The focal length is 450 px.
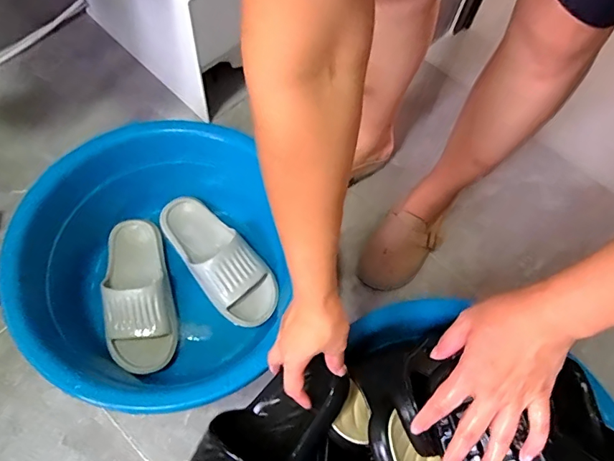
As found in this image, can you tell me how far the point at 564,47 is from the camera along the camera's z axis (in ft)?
1.66

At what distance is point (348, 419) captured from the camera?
0.56m

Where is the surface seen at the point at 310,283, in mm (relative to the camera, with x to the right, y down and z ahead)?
(2, 49, 401)

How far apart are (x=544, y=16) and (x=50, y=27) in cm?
103.7

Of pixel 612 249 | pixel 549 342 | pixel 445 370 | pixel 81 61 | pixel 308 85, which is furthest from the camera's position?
pixel 81 61

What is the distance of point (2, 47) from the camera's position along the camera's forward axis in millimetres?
1018

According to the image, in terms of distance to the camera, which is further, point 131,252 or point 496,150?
point 131,252

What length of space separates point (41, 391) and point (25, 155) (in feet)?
1.61

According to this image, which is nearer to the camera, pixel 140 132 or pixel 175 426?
pixel 175 426

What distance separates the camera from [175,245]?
2.648ft

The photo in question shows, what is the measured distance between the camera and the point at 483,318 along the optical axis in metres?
0.38

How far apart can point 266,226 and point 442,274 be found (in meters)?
0.35

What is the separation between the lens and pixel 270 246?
0.83 metres

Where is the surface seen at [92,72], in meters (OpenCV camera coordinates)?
(-0.477, -0.346, 1.017)

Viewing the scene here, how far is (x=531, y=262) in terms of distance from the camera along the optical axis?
0.88m

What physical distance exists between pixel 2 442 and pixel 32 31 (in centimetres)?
88.7

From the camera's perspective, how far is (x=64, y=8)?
1.09 meters

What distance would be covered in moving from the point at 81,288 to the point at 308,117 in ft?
2.00

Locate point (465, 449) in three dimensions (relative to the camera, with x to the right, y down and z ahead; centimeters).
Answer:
(13.8, 19.3, 38.5)

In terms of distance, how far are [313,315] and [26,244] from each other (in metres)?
0.47

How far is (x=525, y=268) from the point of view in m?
0.87

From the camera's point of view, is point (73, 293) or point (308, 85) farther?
point (73, 293)

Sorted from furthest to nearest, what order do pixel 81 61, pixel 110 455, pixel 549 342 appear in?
1. pixel 81 61
2. pixel 110 455
3. pixel 549 342
